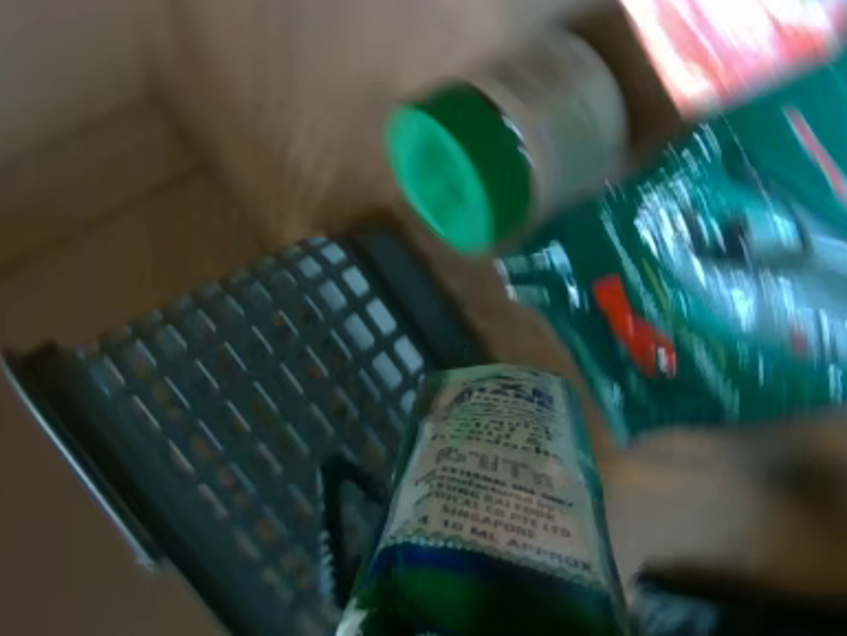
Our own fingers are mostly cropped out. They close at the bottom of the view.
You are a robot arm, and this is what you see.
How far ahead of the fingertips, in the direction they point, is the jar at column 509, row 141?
0.207m
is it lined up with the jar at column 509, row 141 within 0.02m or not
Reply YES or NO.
NO
